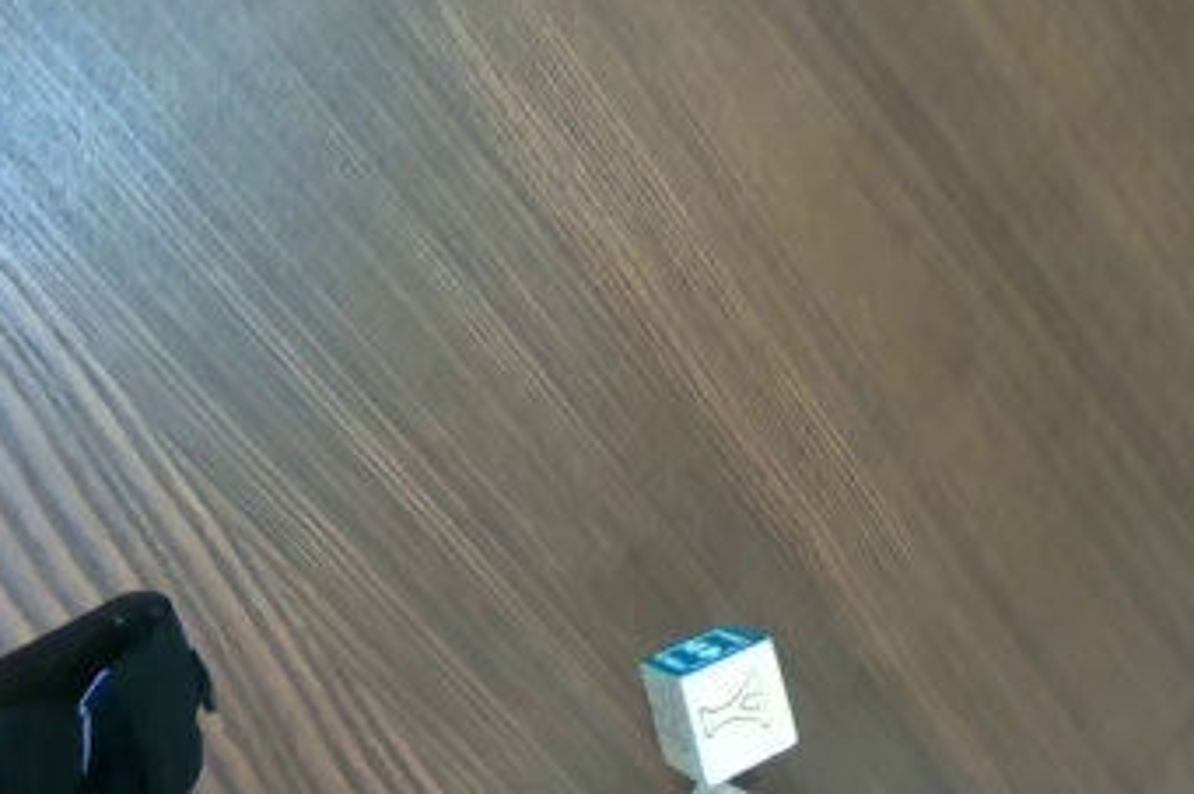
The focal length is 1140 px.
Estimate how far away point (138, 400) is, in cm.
27.8
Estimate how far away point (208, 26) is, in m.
0.301
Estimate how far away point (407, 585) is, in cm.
30.0
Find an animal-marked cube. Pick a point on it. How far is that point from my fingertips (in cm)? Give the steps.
Where the fingertips would meet: pixel (736, 653), depth ≈ 9.5 cm
Animal-marked cube: pixel (712, 680), depth ≈ 30.5 cm
Forward = object depth − fingertip depth = 30.5 − 9.5 = 21.0 cm
Right of the fingertips ≈ -0.9 cm
Down from the fingertips ≈ 8.2 cm
Distance = √(forward² + right² + down²) = √(21.0² + (-0.9)² + 8.2²) = 22.6 cm
